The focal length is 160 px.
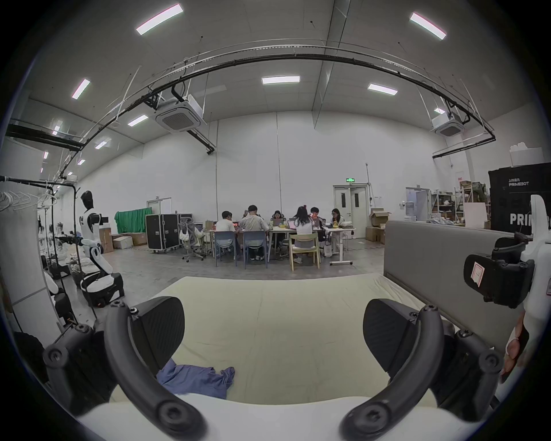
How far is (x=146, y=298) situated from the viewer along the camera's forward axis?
172.6cm

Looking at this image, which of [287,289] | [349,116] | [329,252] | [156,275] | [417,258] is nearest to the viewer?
[417,258]

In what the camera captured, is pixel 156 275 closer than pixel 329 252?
Yes

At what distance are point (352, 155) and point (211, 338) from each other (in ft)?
23.739

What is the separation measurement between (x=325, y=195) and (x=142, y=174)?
8.954m

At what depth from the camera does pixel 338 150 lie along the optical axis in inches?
235.97

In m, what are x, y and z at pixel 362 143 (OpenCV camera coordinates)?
(3.748, -3.387, 5.929)

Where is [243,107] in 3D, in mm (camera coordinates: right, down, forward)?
(-1305, -4620, 5520)

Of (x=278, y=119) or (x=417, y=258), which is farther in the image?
(x=278, y=119)

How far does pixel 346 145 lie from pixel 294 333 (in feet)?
23.198

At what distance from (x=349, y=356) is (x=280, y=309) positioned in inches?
21.11

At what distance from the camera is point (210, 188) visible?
6279 mm

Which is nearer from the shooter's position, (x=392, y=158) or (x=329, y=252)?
(x=329, y=252)

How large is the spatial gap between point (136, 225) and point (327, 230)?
28.127 feet

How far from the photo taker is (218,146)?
618.9 centimetres

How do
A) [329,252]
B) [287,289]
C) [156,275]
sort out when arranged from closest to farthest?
[287,289]
[156,275]
[329,252]

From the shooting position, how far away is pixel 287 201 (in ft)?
20.194

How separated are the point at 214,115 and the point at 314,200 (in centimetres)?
555.9

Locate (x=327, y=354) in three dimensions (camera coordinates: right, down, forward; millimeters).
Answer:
(228, 580, 532)

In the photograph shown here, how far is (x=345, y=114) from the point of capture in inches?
231.83

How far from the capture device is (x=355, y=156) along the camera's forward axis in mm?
5973

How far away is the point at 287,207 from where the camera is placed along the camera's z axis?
242.70 inches

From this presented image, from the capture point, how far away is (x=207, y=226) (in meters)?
4.385
